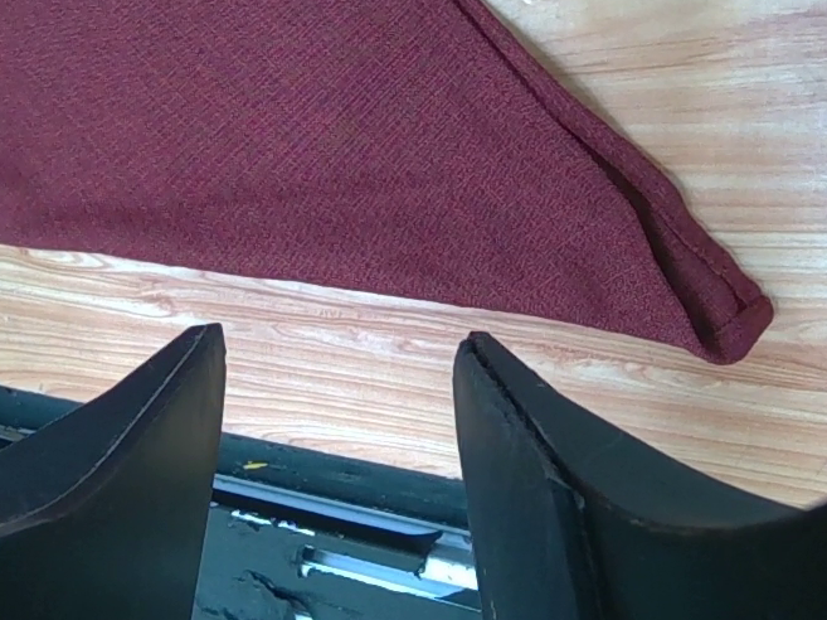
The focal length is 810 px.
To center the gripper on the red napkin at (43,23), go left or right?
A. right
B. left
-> B. left
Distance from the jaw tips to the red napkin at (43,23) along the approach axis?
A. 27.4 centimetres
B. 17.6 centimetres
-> B. 17.6 centimetres
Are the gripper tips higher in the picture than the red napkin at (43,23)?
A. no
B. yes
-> A. no
